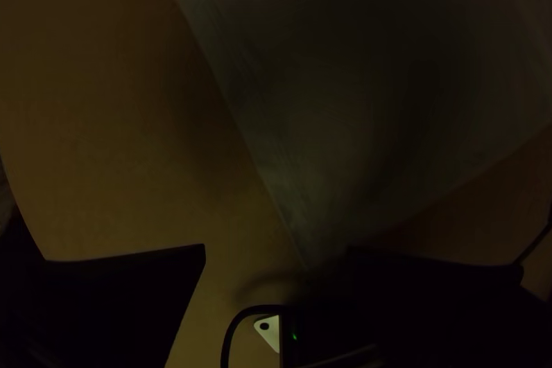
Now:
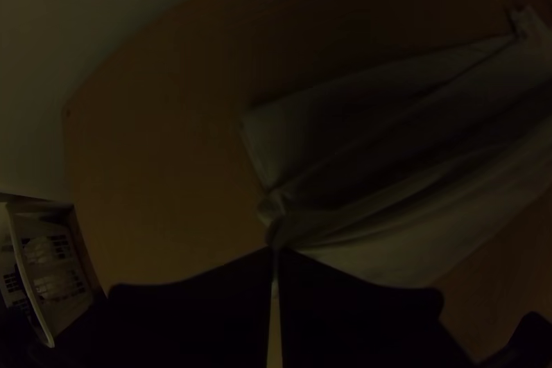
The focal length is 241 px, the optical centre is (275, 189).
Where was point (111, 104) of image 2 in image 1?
out of view
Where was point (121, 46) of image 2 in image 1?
out of view
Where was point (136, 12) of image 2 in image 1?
out of view
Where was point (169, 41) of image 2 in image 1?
out of view
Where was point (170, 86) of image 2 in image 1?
out of view
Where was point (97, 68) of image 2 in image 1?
out of view
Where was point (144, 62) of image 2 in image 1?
out of view
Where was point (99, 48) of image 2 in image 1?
out of view
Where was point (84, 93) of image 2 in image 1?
out of view
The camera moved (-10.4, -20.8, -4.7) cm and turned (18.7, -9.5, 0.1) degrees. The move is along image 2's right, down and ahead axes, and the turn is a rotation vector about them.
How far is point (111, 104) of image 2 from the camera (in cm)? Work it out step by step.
Match in image 1: out of view, so can't triangulate
Estimated depth ~ 24.2 cm
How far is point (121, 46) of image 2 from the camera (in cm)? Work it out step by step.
Match in image 1: out of view, so can't triangulate
Estimated depth ~ 24.8 cm
